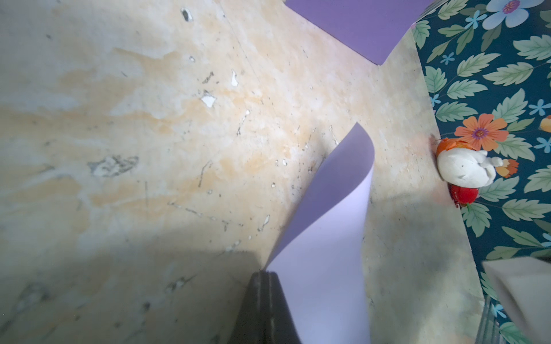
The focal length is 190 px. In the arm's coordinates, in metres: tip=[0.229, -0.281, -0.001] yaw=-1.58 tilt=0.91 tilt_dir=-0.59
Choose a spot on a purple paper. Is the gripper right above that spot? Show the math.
Purple paper: at (370, 25)
Where the gripper would land: (264, 280)
Error right in the image: about 0.146 m
Error up in the image: about 0.240 m
Image right, in the arm's axes = (cos(yaw), sin(yaw)) = (cos(-1.58), sin(-1.58)) = (-0.009, -1.000)
Image up, in the arm's axes = (-sin(yaw), cos(yaw)) = (1.000, -0.009)
Move = error right * image right + error up * image up = 0.146 * (-0.009, -1.000) + 0.240 * (1.000, -0.009) = (0.239, -0.148) m
New position = tip + move = (0.229, -0.281) + (0.239, -0.148) = (0.468, -0.429) m
Length of the move = sqrt(0.239^2 + (-0.148)^2) = 0.281 m
Lined up (within 0.02 m)? 0.281 >= 0.02, so no
